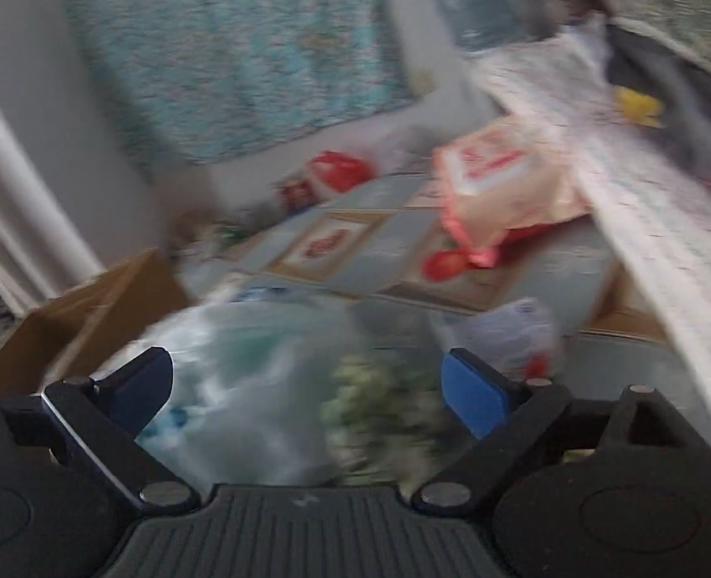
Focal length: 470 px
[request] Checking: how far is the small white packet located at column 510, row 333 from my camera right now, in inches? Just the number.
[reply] 9.8
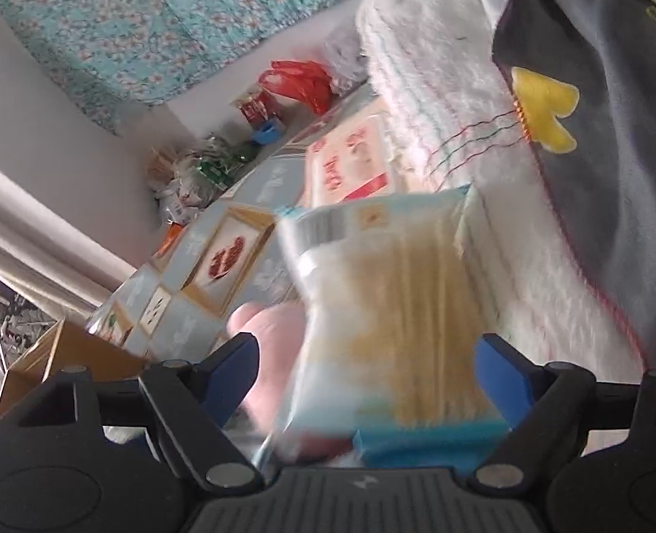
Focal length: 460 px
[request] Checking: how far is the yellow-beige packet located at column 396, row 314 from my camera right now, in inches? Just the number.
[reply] 8.5
